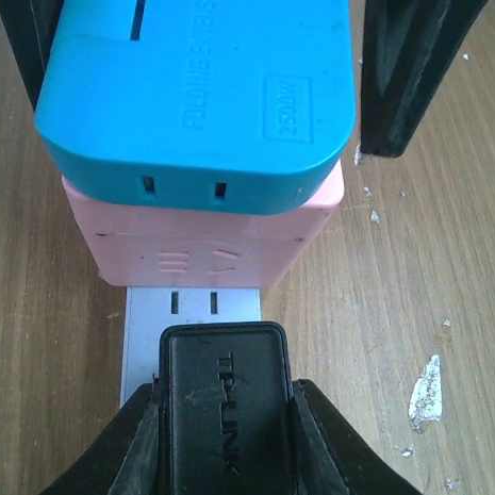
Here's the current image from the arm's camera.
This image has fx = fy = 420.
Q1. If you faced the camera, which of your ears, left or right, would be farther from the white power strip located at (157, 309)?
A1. left

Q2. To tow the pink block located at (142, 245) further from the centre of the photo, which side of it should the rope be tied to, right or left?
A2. left

